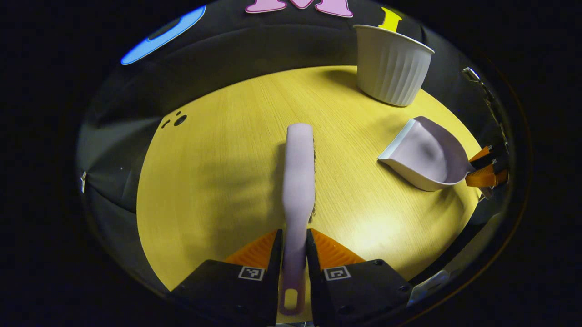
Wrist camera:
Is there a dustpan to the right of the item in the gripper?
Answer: Yes, there is a dustpan to the right of it.
What's the difference between how far pixel [326, 118] is and how far the spot located at [298, 172] is from the camera?
Answer: 110 millimeters
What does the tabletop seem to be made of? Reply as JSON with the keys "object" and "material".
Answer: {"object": "tabletop", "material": "wood or wood-look laminate"}
So how far away from us is the yellow tabletop located at [377, 231] in this picture?
Answer: 134 millimeters
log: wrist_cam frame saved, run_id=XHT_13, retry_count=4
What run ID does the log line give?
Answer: The run ID is XHT_13.
For this image, is the camera closer to pixel [235, 109] or not, when compared with pixel [224, 237]? Yes or no?
Answer: no
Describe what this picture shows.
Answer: A gripper holds a pale purple brush by its handle over a yellow wooden table, with a matching dustpan and a ribbed whitish bin on the right and dark material around the back.
Determine the distance from the yellow tabletop located at [377, 231] to the spot located at [298, 172].
Answer: 128 millimeters
